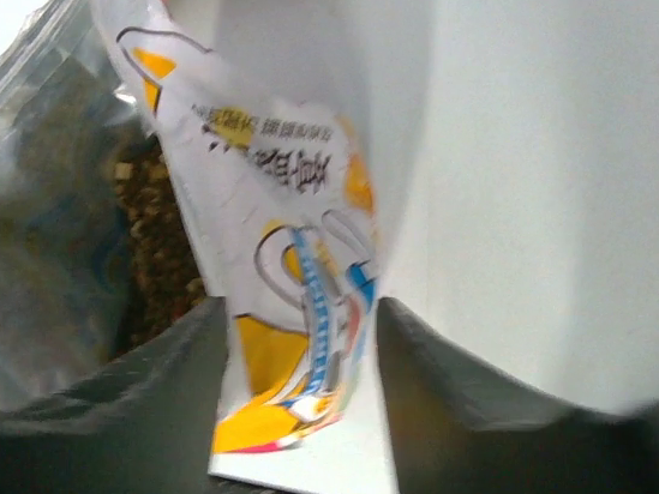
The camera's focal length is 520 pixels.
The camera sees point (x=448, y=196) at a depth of 17.1 in.
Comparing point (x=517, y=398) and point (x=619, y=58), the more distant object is point (x=619, y=58).
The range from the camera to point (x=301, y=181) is 11.1 in.
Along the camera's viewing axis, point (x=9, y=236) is 10.0 in out.
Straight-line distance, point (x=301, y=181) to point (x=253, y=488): 12.4 in.
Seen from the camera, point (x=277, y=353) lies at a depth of 8.6 in.
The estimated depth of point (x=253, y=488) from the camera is 18.2 in.
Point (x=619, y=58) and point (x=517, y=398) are 16.4 in apart.
